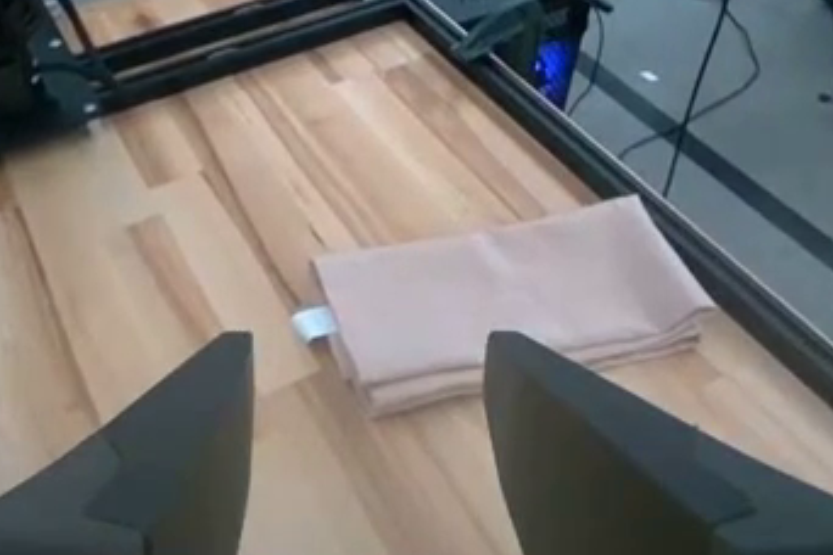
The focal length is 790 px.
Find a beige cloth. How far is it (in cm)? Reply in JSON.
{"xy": [573, 278], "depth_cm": 52.0}
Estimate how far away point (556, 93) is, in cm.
124.7
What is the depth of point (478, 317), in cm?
49.9
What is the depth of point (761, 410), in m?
0.462
